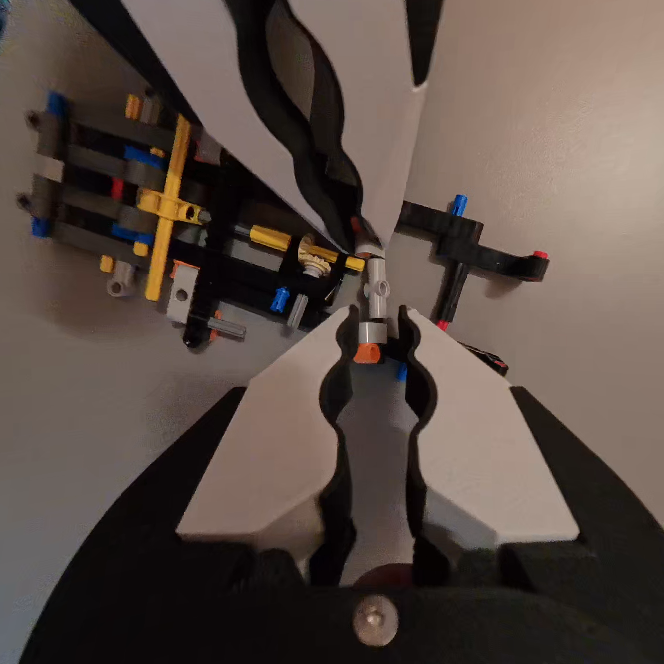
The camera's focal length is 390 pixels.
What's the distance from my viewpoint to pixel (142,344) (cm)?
Pixel (142,344) sits about 19.5 cm away.
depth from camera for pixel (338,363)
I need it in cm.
About 10.2 cm from the camera.
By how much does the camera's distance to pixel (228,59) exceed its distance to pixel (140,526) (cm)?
I'd say 3.5 cm.
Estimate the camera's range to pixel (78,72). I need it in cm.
18.6 cm.
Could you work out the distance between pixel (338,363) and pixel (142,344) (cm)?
I get 12.8 cm.
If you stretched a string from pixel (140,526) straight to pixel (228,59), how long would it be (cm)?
Around 10.3 cm.
